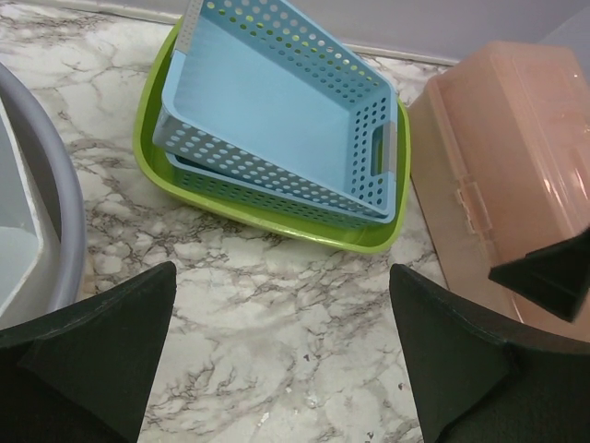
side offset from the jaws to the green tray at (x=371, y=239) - 10.9 centimetres to the right
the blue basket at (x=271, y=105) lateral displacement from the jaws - 2.9 centimetres to the left
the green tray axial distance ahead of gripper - 22.5 centimetres
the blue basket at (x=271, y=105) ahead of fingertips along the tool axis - 35.3 centimetres
